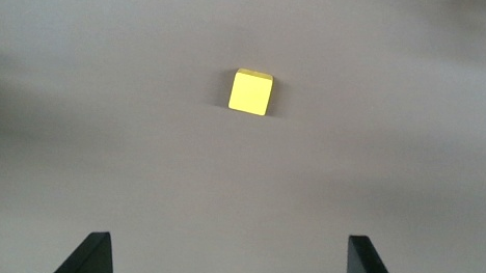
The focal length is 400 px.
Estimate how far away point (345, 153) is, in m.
0.59
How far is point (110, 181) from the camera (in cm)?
60.9
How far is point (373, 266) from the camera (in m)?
0.12
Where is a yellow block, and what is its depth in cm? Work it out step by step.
Location: (251, 87)
Endpoints: (246, 111), (256, 71)
Size in the image = sqrt((256 - 246)^2 + (111 - 71)^2) = 41 px
True size: about 5.3 cm
Depth = focal length * true size / size in the image = 400 * 5.3 / 41 = 51.7 cm
